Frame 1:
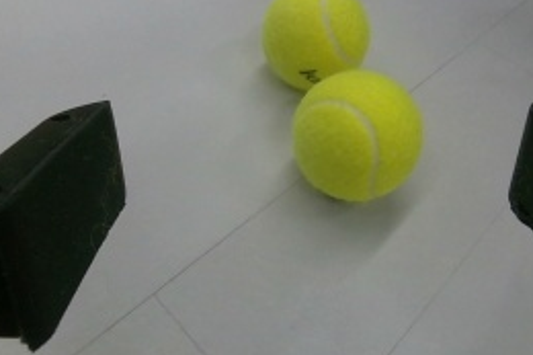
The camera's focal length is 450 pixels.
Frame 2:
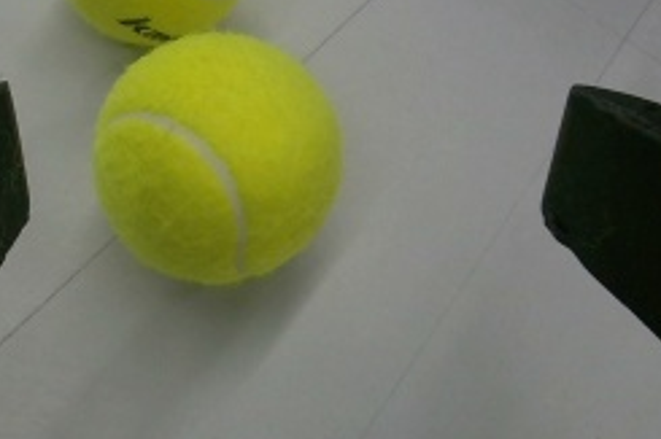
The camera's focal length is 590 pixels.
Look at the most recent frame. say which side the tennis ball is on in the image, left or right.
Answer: Left
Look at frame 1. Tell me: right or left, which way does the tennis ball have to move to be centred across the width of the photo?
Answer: Left
